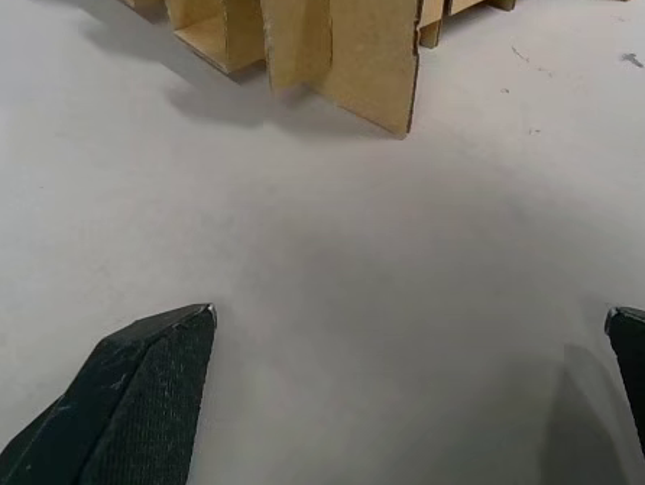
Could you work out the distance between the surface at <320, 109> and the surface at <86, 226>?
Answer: Around 72 millimeters.
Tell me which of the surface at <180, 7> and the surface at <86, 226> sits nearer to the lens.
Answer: The surface at <86, 226> is closest.
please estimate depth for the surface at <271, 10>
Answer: Close to 142 millimeters.
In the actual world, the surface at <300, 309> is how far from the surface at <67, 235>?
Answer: approx 53 millimeters
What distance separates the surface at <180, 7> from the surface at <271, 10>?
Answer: Roughly 42 millimeters.
